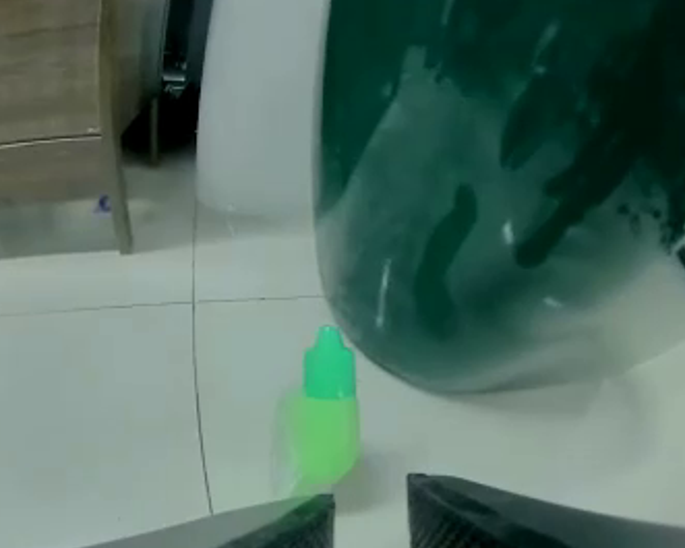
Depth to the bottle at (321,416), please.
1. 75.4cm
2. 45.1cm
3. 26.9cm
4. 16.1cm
4

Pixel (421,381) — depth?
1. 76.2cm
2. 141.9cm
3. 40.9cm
3

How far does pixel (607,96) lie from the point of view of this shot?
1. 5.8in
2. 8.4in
1

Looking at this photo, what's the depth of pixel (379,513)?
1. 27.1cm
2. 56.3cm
1

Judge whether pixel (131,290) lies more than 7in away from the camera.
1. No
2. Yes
2

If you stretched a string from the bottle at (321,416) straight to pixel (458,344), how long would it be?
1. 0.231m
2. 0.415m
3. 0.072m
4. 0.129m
1

